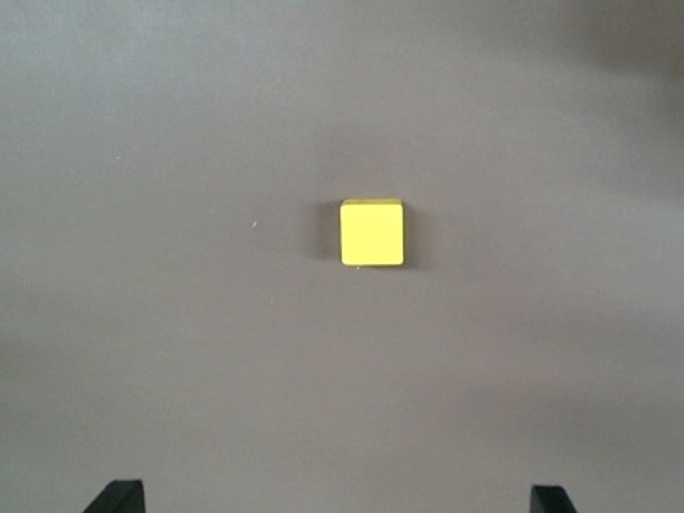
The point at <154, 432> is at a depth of 0.630 m.
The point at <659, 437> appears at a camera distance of 0.589 m.
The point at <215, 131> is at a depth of 0.572 m.
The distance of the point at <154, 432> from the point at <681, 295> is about 0.502 m.
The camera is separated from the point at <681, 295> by 0.564 m.
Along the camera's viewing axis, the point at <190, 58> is 0.563 m out.
